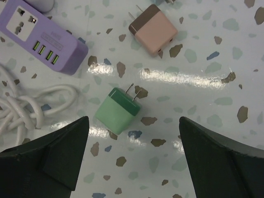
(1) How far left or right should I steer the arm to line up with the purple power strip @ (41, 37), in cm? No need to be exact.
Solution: 11cm to the left, more or less.
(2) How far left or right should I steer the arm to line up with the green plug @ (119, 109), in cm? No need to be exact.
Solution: 2cm to the left, more or less.
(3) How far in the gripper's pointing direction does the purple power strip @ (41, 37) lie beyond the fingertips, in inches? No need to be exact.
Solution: Around 4in to go.
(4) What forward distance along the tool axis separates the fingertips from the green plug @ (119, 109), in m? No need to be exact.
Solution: About 0.04m.
